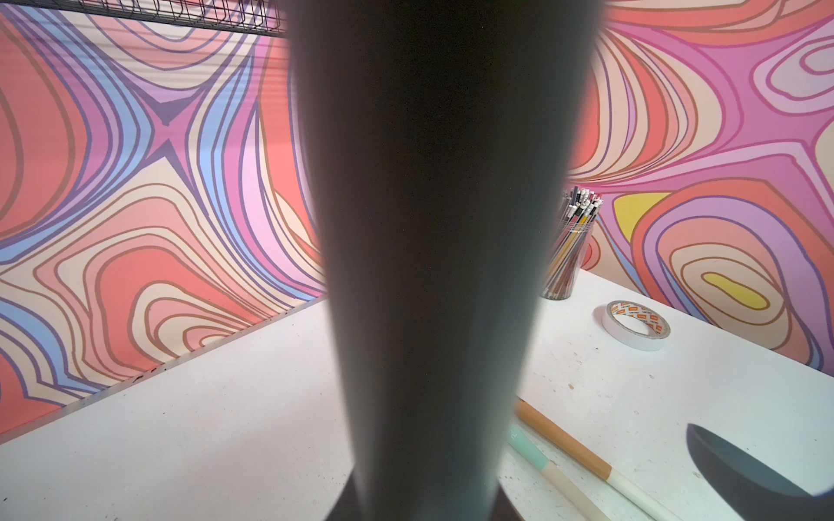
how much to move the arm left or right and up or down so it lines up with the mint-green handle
4.5 in right, then 9.4 in down
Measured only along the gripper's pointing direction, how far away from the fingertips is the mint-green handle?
5.7 in
